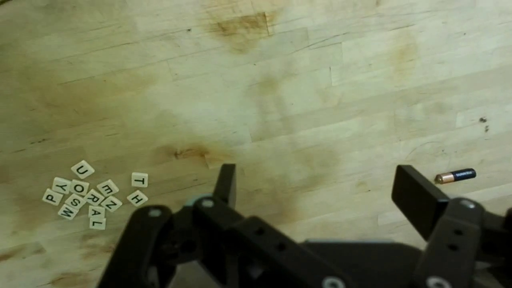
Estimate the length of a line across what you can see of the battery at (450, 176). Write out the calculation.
Real size ≈ 5.5 cm
Edges: (434, 180), (475, 172)
Apparent size = sqrt((475 - 434)^2 + (180 - 172)^2) = 42 px
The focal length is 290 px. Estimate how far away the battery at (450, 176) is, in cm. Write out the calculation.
Depth = focal length * real size / apparent size = 290 * 5.5 / 42 = 38.0 cm
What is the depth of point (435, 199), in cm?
12.4
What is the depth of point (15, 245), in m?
0.39
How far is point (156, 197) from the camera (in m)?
0.38
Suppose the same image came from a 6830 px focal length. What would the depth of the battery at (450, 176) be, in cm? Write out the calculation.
Depth = focal length * real size / apparent size = 6830 * 5.5 / 42 = 894.4 cm
